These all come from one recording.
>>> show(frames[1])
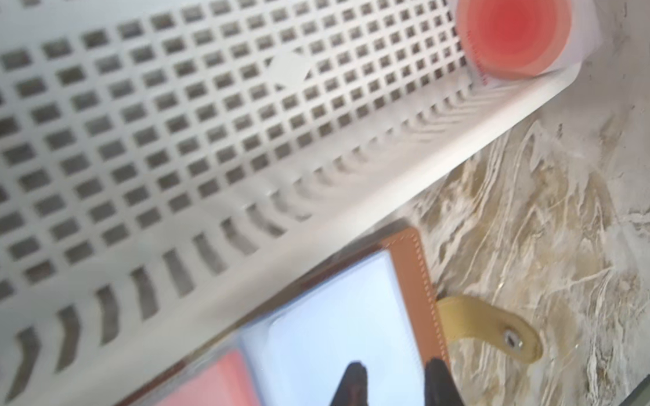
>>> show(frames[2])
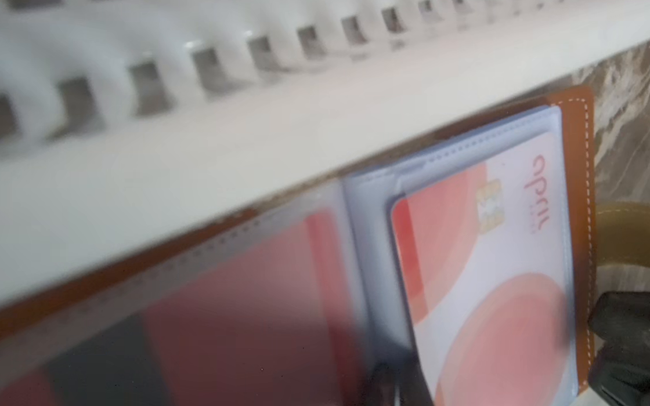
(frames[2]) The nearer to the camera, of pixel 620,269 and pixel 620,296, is pixel 620,296.
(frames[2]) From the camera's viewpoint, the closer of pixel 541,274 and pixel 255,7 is pixel 255,7.
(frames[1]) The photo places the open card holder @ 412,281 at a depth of 17.8 centimeters.
